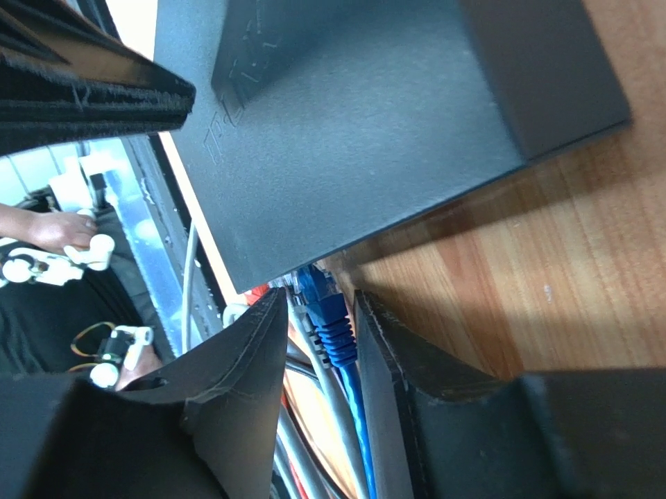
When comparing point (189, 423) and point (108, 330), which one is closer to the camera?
point (189, 423)

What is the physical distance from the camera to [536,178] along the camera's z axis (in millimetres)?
81

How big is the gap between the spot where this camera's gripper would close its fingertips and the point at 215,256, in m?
0.18

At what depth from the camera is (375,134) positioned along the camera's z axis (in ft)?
0.24

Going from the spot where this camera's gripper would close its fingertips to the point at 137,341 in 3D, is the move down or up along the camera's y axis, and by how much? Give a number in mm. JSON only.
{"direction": "down", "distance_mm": 159}

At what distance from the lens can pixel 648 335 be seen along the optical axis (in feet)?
0.24

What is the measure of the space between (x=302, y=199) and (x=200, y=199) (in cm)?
9.2

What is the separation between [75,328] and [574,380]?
100.3 centimetres

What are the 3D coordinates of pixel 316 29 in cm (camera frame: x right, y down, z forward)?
(-0.3, -3.8, 7.6)

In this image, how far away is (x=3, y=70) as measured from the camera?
8.5cm

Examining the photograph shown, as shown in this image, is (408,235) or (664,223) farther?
(408,235)

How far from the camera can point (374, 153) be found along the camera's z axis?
7.4 centimetres

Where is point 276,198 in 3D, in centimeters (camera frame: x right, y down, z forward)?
(-1.5, -1.3, 11.7)

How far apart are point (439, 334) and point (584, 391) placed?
92 millimetres

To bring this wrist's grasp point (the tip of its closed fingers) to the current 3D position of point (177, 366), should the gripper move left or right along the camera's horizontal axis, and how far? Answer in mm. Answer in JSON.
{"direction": "left", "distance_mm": 27}

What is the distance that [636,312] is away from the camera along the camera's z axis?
2.93 inches

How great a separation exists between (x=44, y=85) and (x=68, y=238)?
2.950ft

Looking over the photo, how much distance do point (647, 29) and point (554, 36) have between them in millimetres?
12

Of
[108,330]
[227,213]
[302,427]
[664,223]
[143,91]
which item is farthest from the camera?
[108,330]

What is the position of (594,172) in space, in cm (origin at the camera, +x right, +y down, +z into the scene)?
(4.2, -1.2, 7.2)

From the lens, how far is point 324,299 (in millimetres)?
143

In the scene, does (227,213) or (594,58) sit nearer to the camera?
(594,58)

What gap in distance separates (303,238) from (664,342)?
7.5cm

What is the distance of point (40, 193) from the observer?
1.02m

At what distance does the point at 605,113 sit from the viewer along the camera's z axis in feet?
0.20

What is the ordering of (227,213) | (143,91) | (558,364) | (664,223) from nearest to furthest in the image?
(664,223) → (558,364) → (143,91) → (227,213)

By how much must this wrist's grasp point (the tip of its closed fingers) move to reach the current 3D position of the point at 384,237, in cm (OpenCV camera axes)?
(1.7, -2.0, -2.0)
